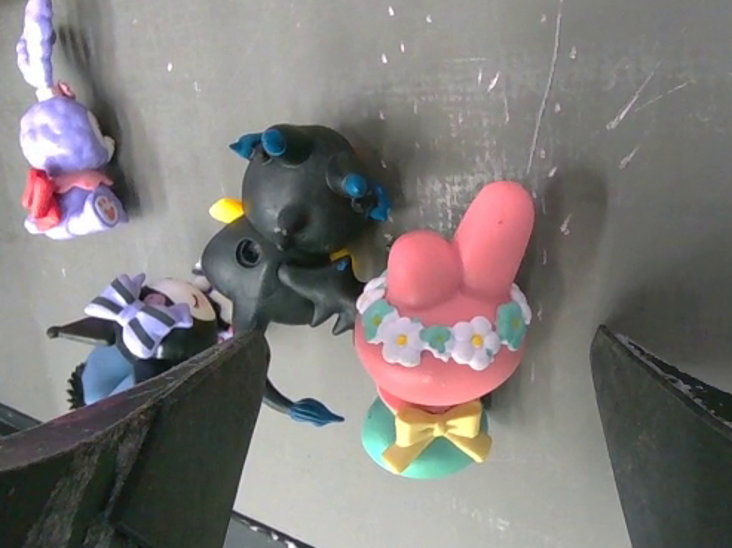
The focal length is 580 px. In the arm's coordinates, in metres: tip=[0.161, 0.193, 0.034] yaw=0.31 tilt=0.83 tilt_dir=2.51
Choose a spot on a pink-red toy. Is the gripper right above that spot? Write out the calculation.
Pink-red toy: at (446, 317)
Where the gripper would land: (429, 342)
Error right in the picture ~ 0.011 m
Error up in the picture ~ 0.011 m
Picture right, in the arm's axes = (cos(yaw), sin(yaw)) = (cos(0.31), sin(0.31)) = (0.952, 0.305)
Picture up, in the arm's axes = (-sin(yaw), cos(yaw)) = (-0.305, 0.952)
Move = error right * picture right + error up * picture up = 0.011 * (0.952, 0.305) + 0.011 * (-0.305, 0.952) = (0.007, 0.014) m
Target = tip + move = (0.161, 0.193) + (0.007, 0.014) = (0.168, 0.207) m
Distance to move = sqrt(0.007**2 + 0.014**2) = 0.016 m
Lined up (within 0.02 m)? 0.016 < 0.02, so yes
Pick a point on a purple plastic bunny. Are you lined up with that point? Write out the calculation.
Purple plastic bunny: at (69, 199)
Where the gripper would land: (429, 342)
Error right in the picture ~ -0.165 m
Error up in the picture ~ 0.025 m
Picture right, in the arm's axes = (cos(yaw), sin(yaw)) = (cos(0.31), sin(0.31)) = (0.952, 0.305)
Picture up, in the arm's axes = (-sin(yaw), cos(yaw)) = (-0.305, 0.952)
Move = error right * picture right + error up * picture up = -0.165 * (0.952, 0.305) + 0.025 * (-0.305, 0.952) = (-0.165, -0.027) m
Target = tip + move = (0.161, 0.193) + (-0.165, -0.027) = (-0.004, 0.166) m
Distance to move = sqrt((-0.165)**2 + (-0.027)**2) = 0.167 m
Lined up (within 0.02 m)? 0.167 >= 0.02, so no
